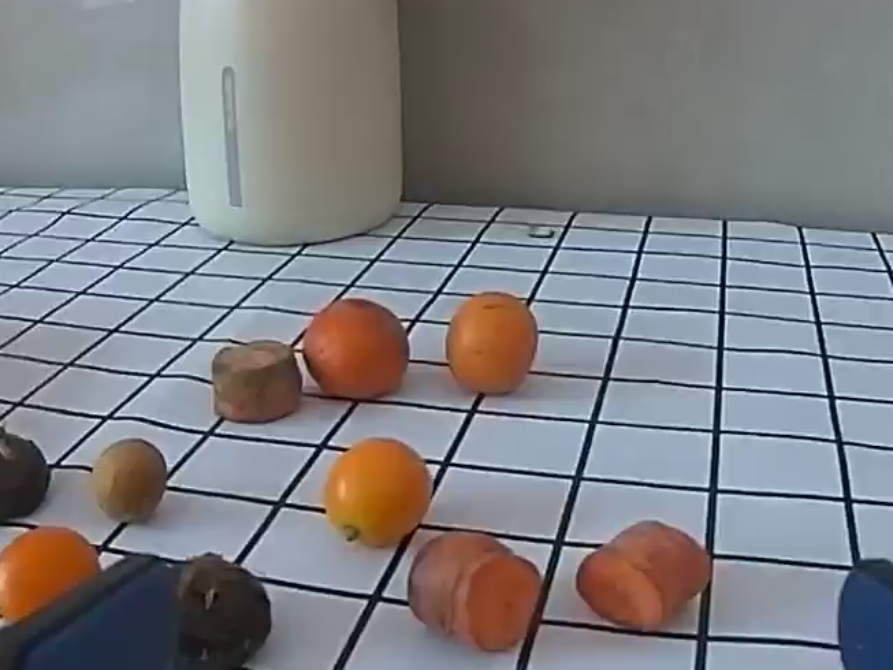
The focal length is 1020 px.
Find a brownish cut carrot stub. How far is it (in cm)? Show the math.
Location: (640, 577)
Endpoints: (595, 612), (691, 538)
Span in the image = √((691 − 595)² + (612 − 538)²) = 121 px
Physical span ≈ 3.4 cm
Depth = focal length × physical span / span in the image = 1020 × 3.4 / 121 = 28.7 cm
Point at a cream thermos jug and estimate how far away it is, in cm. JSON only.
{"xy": [290, 28], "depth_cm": 53.4}
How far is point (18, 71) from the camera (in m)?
0.710
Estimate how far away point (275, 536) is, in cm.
31.8
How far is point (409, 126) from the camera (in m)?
0.665
